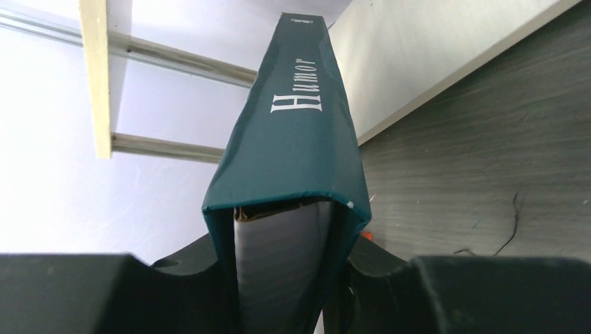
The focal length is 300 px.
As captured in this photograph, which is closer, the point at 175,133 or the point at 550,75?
the point at 550,75

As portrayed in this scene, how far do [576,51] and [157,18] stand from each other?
0.66 meters

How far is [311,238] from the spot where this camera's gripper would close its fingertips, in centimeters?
8.2

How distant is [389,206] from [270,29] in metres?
0.45

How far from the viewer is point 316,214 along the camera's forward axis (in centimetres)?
6.6

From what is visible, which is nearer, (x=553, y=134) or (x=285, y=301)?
(x=285, y=301)

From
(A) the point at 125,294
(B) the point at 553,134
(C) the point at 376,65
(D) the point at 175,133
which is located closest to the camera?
(A) the point at 125,294

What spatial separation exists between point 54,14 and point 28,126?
247 mm

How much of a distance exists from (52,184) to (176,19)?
0.44m

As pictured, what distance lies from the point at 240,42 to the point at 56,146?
0.46 meters

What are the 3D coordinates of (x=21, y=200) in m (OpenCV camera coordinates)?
(-0.557, 0.062, 0.616)

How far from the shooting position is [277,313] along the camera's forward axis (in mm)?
80

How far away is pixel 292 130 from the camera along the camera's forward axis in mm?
85

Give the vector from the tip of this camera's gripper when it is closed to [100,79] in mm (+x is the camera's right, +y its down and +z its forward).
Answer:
(-144, -88, 79)

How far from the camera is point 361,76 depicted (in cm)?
38.0

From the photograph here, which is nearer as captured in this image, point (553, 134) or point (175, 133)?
point (553, 134)

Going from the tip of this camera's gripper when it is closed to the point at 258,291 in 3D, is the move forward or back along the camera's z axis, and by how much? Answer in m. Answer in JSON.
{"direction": "back", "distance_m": 0.075}

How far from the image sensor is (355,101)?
0.38 metres

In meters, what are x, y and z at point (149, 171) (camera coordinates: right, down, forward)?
(-0.350, 0.002, 0.737)

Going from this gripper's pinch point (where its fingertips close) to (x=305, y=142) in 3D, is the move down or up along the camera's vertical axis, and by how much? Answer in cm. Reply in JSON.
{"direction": "up", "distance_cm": 2.5}

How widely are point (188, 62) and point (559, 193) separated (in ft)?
1.55

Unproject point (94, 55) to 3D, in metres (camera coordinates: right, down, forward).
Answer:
(-0.136, -0.080, 0.206)

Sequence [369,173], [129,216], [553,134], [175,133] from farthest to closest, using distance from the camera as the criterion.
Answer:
[175,133] > [129,216] > [369,173] > [553,134]

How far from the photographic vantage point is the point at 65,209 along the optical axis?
651mm

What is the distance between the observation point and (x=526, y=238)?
0.26 m

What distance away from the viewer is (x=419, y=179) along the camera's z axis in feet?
1.18

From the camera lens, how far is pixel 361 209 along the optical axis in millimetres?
64
